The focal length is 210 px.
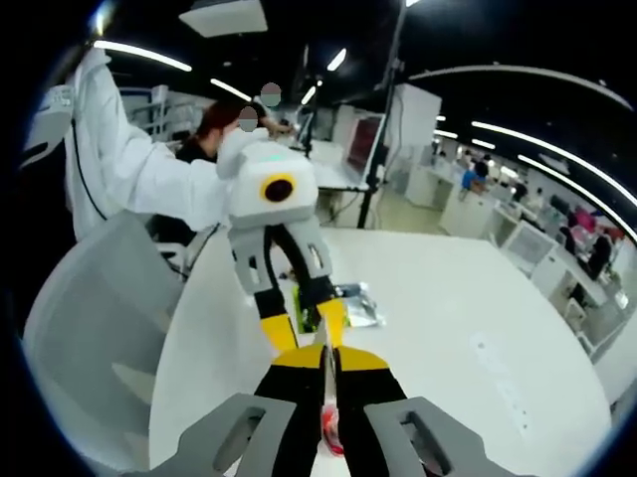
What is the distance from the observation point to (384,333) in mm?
349

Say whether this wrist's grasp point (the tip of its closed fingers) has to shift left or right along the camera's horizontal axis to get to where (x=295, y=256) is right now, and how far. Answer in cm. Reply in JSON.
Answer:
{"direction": "left", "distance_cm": 4.4}

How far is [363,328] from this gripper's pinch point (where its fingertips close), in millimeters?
246

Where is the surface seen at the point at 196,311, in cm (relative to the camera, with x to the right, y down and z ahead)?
(-24.1, 11.3, 30.8)

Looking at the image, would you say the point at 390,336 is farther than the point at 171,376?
Yes

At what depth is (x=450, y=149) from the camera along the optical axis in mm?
3798

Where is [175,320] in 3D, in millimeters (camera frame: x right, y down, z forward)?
(-272, 127, 278)

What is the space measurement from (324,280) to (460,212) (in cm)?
274.1

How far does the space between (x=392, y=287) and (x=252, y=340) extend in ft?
1.049

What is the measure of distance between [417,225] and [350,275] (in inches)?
101.48

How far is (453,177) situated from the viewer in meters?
2.560

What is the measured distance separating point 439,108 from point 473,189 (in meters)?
2.568

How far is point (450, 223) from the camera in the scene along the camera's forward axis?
8.212ft

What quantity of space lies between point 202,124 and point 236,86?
13.532ft

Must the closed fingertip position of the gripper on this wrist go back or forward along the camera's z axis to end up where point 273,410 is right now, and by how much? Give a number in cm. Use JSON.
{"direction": "back", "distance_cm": 7.9}

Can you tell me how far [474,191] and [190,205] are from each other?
9.521 feet

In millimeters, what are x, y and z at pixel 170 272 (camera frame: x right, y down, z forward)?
(-318, 49, 327)

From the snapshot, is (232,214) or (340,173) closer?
(232,214)

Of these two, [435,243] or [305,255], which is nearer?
[305,255]

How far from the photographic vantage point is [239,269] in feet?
0.556

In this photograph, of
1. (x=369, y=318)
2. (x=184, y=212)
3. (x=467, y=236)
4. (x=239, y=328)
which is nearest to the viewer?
(x=184, y=212)

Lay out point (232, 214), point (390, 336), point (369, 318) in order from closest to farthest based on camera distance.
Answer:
point (232, 214), point (390, 336), point (369, 318)

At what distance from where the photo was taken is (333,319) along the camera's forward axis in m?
0.166

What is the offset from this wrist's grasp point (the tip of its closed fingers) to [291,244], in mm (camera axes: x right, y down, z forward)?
(-48, -58, 61)

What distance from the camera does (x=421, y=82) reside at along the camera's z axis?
3.016 m

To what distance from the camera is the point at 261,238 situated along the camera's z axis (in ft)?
0.587

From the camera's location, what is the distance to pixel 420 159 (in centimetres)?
351.9
